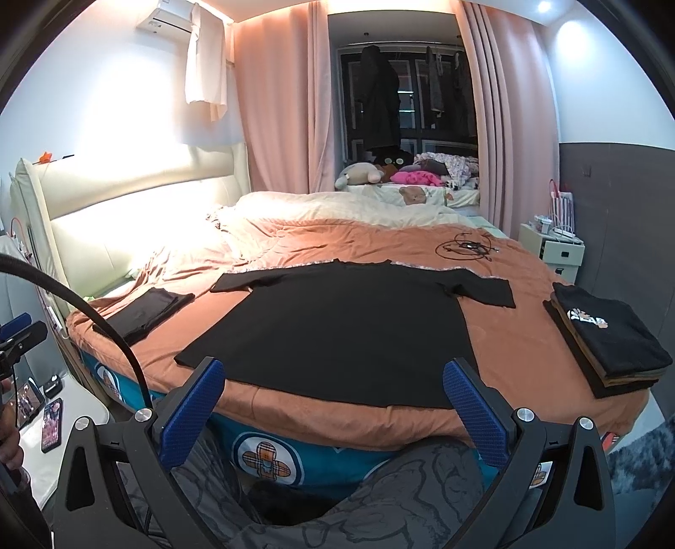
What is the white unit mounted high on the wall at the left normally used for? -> It appears to be an air conditioner, which is normally used to cool or heat the air in a room.
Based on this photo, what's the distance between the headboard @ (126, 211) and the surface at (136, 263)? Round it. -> 24 cm
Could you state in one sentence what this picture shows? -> The picture shows a black long-sleeved top laid out flat on a bed in a bedroom, viewed from behind a pair of black gripper jaws with blue pads.
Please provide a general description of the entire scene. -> The scene shows a bedroom in which a bed with orange-brown bedding has a black long-sleeved garment spread across it, with a stack of folded clothing to the right and a smaller folded dark item to the left. Behind the bed are pink curtains and a window area with hanging dark clothes, plush toys and fabrics. Two gripper jaws with blue pads are visible in the foreground, along with the patterned trousers of a person.
